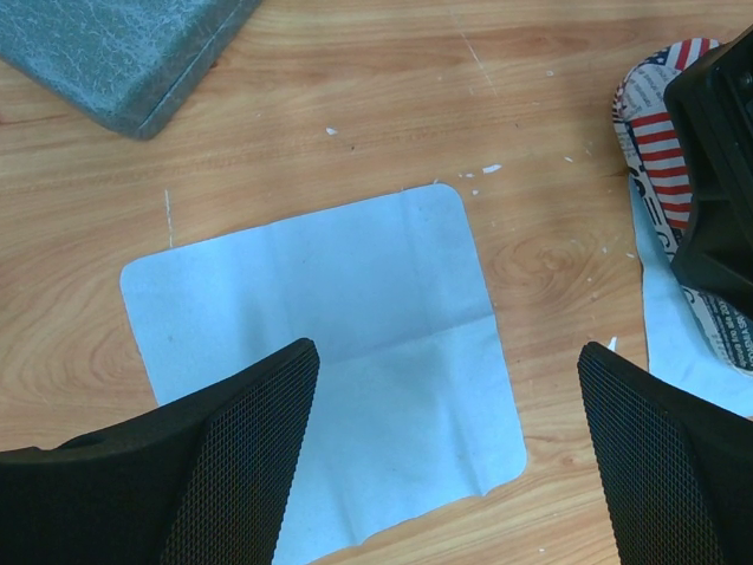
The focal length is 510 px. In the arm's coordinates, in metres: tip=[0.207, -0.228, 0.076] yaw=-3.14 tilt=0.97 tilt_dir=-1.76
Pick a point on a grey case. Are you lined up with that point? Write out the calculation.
Grey case: at (119, 53)
Where the gripper would land if lowered vertically: (403, 343)
Offset right in the picture ≈ -0.100 m
Offset up in the picture ≈ 0.090 m
Picture right, in the arm's axes = (cos(yaw), sin(yaw)) = (cos(-3.14), sin(-3.14)) = (-1.000, -0.002)
Picture up, in the arm's axes = (-sin(yaw), cos(yaw)) = (0.002, -1.000)
Move = offset right × picture right + offset up × picture up = -0.100 × (-1.000, -0.002) + 0.090 × (0.002, -1.000) = (0.100, -0.090) m
New position = tip + move = (0.207, -0.228) + (0.100, -0.090) = (0.307, -0.318) m
Length of the move = √(0.100² + (-0.090)²) = 0.135 m
Lined up (within 0.02 m)? 0.135 ≥ 0.02, so no
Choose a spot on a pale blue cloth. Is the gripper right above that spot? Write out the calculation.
Pale blue cloth: at (356, 277)
Where the gripper would land if lowered vertically: (403, 343)
Offset right in the picture ≈ -0.021 m
Offset up in the picture ≈ 0.027 m
Picture right, in the arm's axes = (cos(yaw), sin(yaw)) = (cos(-3.14), sin(-3.14)) = (-1.000, -0.002)
Picture up, in the arm's axes = (-sin(yaw), cos(yaw)) = (0.002, -1.000)
Move = offset right × picture right + offset up × picture up = -0.021 × (-1.000, -0.002) + 0.027 × (0.002, -1.000) = (0.021, -0.027) m
New position = tip + move = (0.207, -0.228) + (0.021, -0.027) = (0.228, -0.255) m
Length of the move = √(0.021² + (-0.027)²) = 0.034 m
Lined up (within 0.02 m)? 0.034 ≥ 0.02, so no
